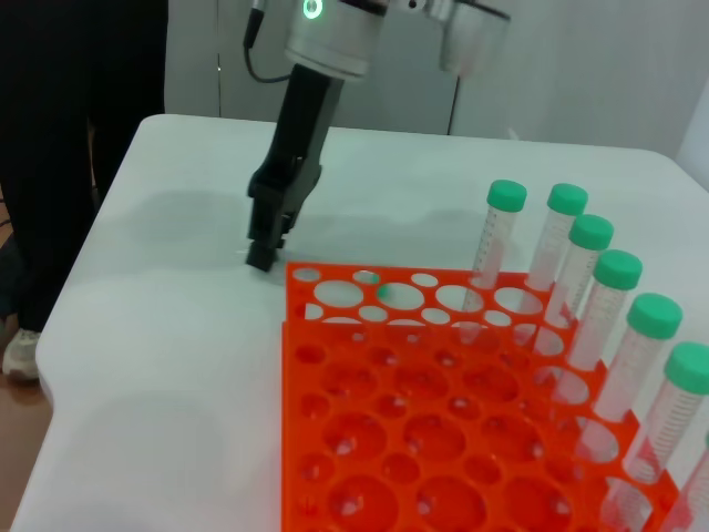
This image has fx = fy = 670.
Tell me how far into the scene the rack at pixel <289, 338> sits, measured from the camera.
(a) 527 millimeters (b) 782 millimeters (c) 239 millimeters (d) 355 millimeters
Answer: (d) 355 millimeters
Tell me how far into the scene pixel <443, 299> sits, measured from the camera.
(a) 44 millimeters (b) 95 millimeters (c) 203 millimeters (d) 433 millimeters
Answer: (d) 433 millimeters
Tell me how far into the scene pixel <546, 456> sits, measured from the camera.
(a) 163 millimeters (b) 311 millimeters (c) 85 millimeters (d) 594 millimeters
Answer: (b) 311 millimeters
Tell me how far into the scene pixel <280, 438> sits, measured from the camera.
(a) 80 millimeters (b) 775 millimeters (c) 171 millimeters (d) 364 millimeters
Answer: (d) 364 millimeters
Tell me how far into the scene pixel <197, 67> sits, measured from the camera.
(a) 2553 millimeters (b) 3597 millimeters (c) 1286 millimeters (d) 1812 millimeters
Answer: (d) 1812 millimeters
Tell me how far into the scene pixel <406, 83> sits, measured from the camera.
(a) 3009 millimeters (b) 1755 millimeters
Answer: (b) 1755 millimeters
From where the camera is, is pixel <672, 420> the more distant one compared to pixel <496, 245>?
(a) Yes (b) No
Answer: (b) No
